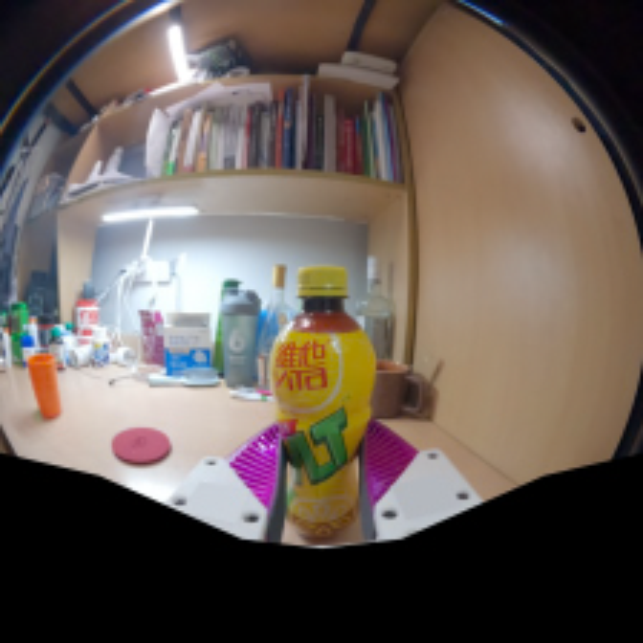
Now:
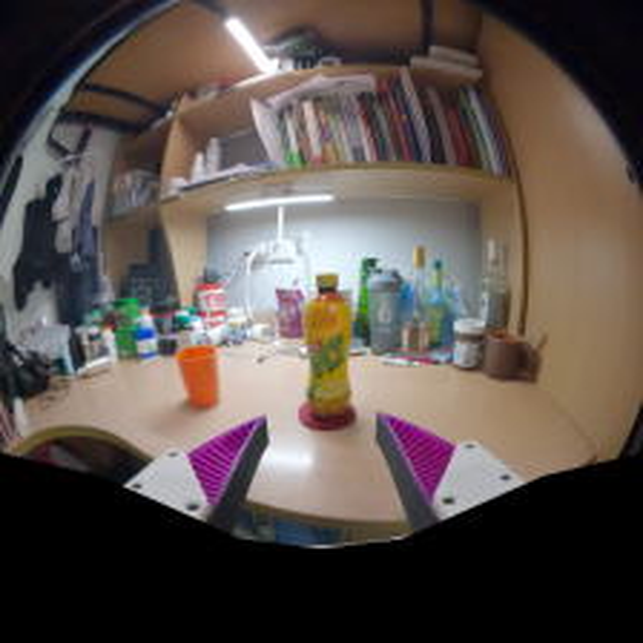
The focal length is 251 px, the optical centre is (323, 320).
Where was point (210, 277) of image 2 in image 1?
[88, 292]
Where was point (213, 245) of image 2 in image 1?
[99, 260]
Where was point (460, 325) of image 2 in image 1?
hidden
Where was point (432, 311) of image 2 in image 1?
hidden
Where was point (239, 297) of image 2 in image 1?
[112, 316]
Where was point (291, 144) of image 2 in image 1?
[171, 154]
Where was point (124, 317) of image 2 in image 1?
[16, 321]
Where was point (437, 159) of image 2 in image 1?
[311, 165]
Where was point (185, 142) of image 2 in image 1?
[97, 148]
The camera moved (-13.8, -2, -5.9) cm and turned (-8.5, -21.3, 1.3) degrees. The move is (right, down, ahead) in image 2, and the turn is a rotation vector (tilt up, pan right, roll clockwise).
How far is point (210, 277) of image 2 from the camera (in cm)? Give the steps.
Match in image 1: (88, 292)
Lens distortion: too large to triangulate
Depth by eye ≈ 80.2 cm
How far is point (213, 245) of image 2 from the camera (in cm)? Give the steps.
Match in image 1: (99, 260)
Lens distortion: too large to triangulate
Depth by eye ≈ 97.9 cm
